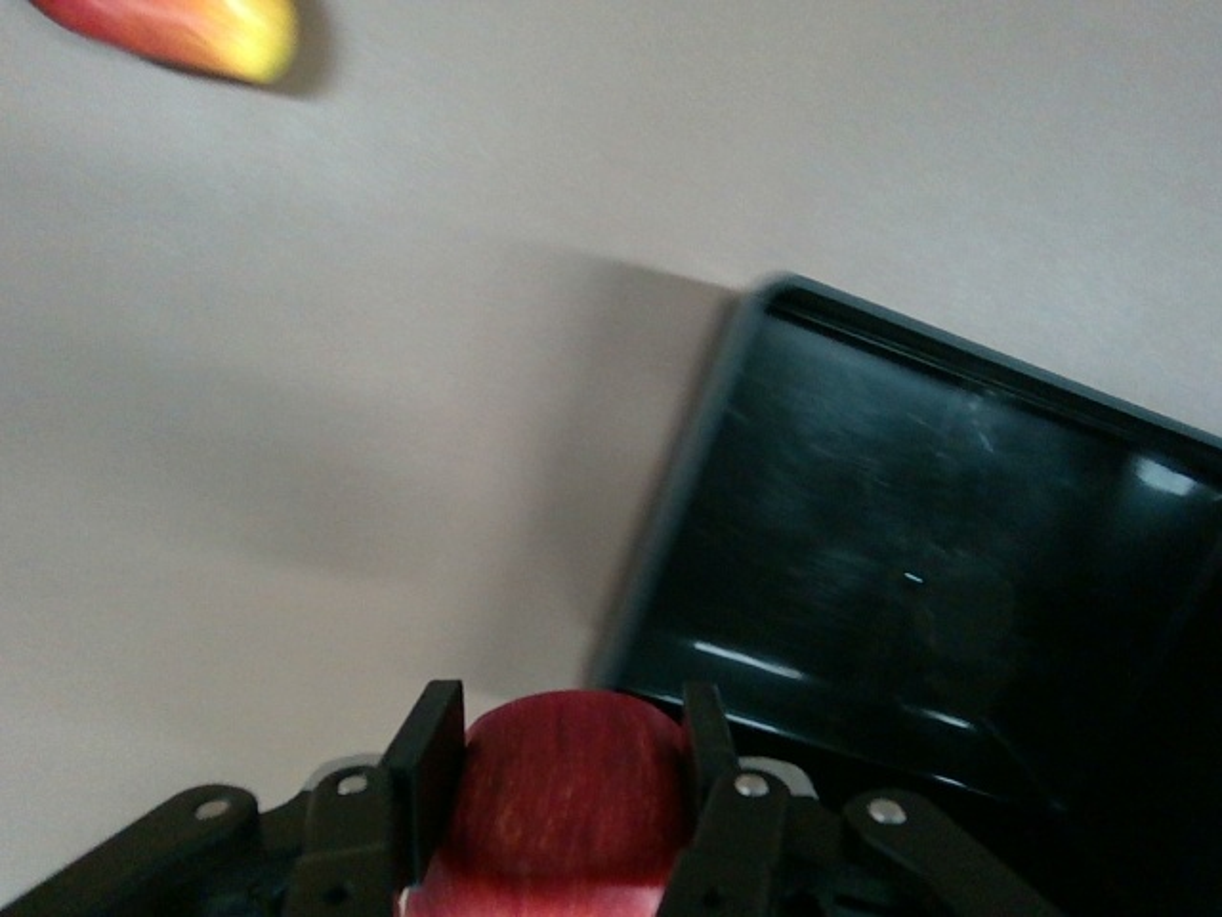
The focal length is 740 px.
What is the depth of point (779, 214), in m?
0.35
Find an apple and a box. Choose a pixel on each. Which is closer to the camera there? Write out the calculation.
Apple: at (575, 799), depth ≈ 12.2 cm
Box: at (917, 554), depth ≈ 40.4 cm
Depths: 12.2 < 40.4
Answer: apple
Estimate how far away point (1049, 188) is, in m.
0.35
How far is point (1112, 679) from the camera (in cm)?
42.7
